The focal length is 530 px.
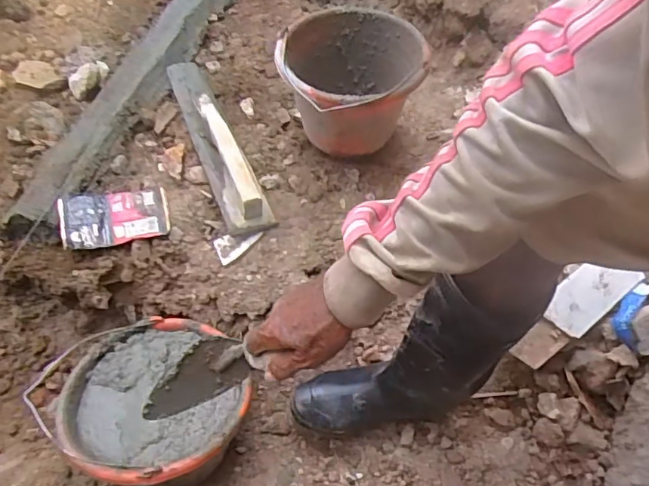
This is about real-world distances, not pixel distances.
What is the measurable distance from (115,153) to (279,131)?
0.962 ft

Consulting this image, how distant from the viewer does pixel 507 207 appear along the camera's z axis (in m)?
0.39

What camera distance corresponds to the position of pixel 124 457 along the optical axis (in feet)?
2.26

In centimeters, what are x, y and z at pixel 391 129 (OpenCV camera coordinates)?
(11.8, -19.9, 93.6)

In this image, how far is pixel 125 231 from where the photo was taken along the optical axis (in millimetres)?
861

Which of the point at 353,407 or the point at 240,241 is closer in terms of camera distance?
the point at 353,407

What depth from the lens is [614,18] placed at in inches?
11.01

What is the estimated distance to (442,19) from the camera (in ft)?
4.19

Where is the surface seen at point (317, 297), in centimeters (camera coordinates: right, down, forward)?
(-0.6, 4.9, 48.0)

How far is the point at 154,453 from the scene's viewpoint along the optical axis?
26.94 inches

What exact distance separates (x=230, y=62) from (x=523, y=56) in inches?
33.57

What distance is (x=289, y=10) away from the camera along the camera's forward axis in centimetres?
121.8

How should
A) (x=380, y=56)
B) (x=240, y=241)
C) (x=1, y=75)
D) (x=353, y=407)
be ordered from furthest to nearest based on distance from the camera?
(x=1, y=75)
(x=380, y=56)
(x=240, y=241)
(x=353, y=407)

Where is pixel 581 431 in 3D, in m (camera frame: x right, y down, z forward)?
(0.398, 0.292, 0.828)

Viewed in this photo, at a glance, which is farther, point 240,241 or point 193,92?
point 193,92

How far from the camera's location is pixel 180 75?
3.317 feet

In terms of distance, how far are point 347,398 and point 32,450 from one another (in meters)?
0.49

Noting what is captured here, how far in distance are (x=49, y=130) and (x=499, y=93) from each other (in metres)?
0.88

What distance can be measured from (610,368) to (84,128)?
3.131 feet

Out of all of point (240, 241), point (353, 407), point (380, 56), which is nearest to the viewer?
point (353, 407)

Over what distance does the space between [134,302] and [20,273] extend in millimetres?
191

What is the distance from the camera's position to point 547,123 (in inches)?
13.84

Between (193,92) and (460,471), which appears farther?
(193,92)
